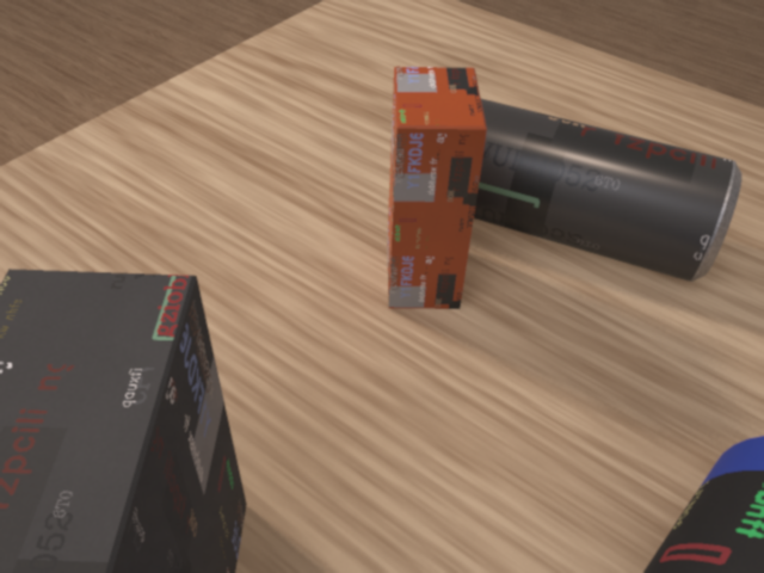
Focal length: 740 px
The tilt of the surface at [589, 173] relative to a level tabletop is 41°.
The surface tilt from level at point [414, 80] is 0°.
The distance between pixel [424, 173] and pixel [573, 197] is 0.078 metres.
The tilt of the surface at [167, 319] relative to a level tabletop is 0°.
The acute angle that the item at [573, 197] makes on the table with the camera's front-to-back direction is 68°.
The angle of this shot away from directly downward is 44°.
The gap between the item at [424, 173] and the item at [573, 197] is 0.006 metres.
